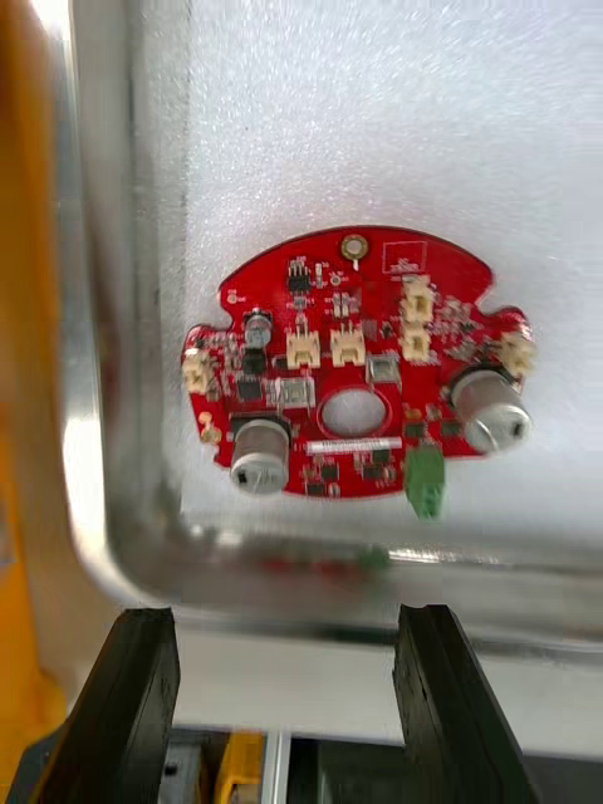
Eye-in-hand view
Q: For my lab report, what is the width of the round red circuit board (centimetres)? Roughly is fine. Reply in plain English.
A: 9 cm or so.
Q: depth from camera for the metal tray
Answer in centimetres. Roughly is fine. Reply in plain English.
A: 14 cm, roughly.
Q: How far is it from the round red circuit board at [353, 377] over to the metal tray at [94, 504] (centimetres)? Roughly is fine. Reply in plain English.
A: Best guess: 8 cm.
